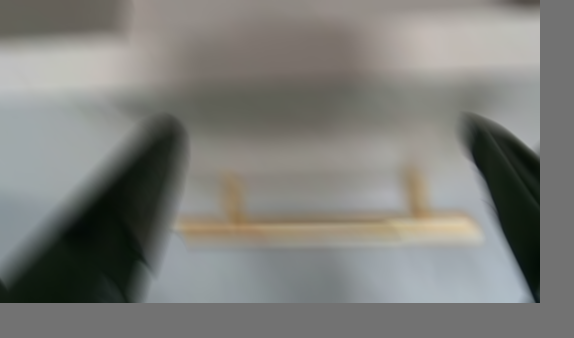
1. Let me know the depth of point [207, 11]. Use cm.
around 32.4 cm
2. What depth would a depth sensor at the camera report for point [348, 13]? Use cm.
around 30.8 cm
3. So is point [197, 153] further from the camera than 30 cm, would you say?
no
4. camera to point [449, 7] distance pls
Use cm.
around 29.5 cm
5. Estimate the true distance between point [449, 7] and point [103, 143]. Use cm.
around 27.9 cm
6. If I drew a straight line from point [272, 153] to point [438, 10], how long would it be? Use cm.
around 22.3 cm
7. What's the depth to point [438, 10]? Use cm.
around 29.6 cm
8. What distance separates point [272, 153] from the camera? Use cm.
around 16.4 cm
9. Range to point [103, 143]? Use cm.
around 15.5 cm
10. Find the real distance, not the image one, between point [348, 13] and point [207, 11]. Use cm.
around 12.0 cm
